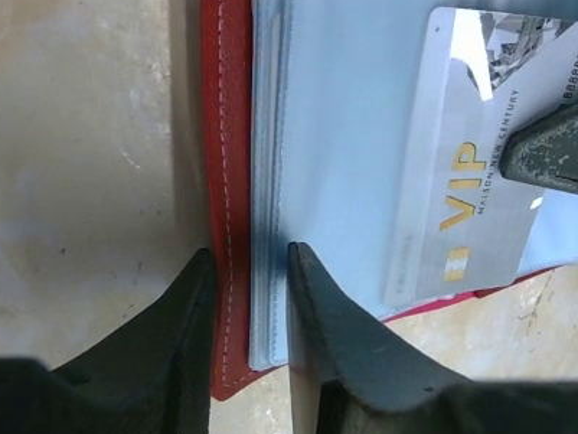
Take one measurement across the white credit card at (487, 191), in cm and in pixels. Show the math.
Actual size ≈ 8.7 cm
Edge pixels: (470, 291), (519, 15)
Apparent size = √((519 − 470)² + (291 − 15)²) = 280 px
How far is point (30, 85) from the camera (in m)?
0.120
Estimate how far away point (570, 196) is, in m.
0.216
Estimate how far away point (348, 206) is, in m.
0.159
